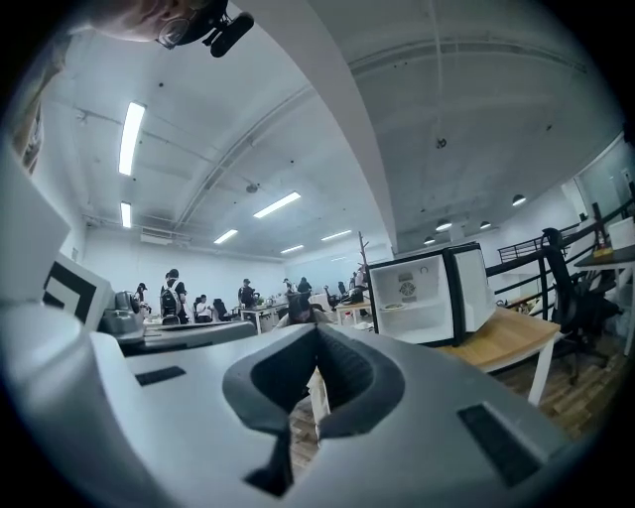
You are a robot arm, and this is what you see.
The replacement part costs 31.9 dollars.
How far off is the fridge seen at (427, 294) from whoever took this picture (cm)? Number only.
73

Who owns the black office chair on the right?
The photo can't tell that.

What depth would a depth sensor at the camera report for the spot at pixel (325, 263) (cm)? Number only.
554

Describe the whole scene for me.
This is a wide fisheye view of a large indoor room with white walls, seen over a grey gripper in the foreground. A white box like a small fridge stands open on a wooden table to the right, near a black office chair. Several people and some tables are in the background.

What's the depth to the spot at pixel (277, 293) (cm)? Number only.
590

Tell me which of the spot seen at (394, 307) and the spot at pixel (434, 220) sits nearer to the lens.
spot seen at (394, 307)

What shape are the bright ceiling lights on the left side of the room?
They are long, narrow rectangles.

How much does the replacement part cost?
31.9 dollars

